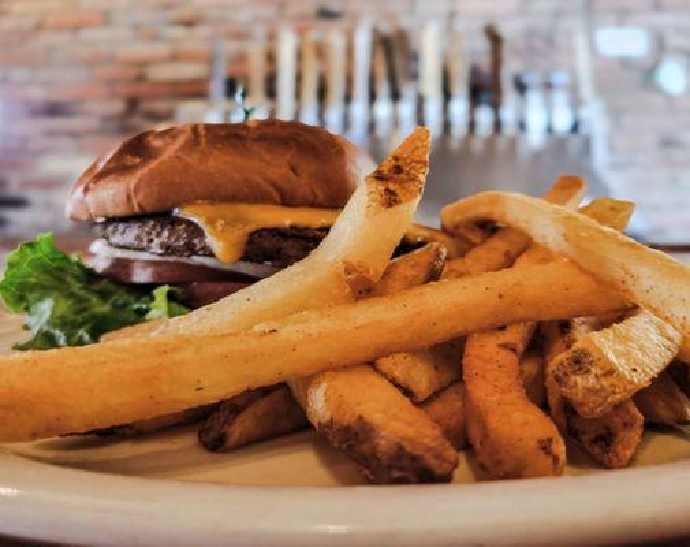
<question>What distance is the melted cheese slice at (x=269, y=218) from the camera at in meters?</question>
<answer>0.380 m</answer>
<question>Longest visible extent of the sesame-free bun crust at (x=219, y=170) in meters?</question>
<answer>0.106 m</answer>
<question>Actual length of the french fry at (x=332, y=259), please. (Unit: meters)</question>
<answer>0.101 m</answer>
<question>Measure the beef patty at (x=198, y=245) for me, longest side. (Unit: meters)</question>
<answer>0.113 m</answer>
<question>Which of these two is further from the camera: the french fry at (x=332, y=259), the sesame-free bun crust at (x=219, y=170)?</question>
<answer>the sesame-free bun crust</answer>
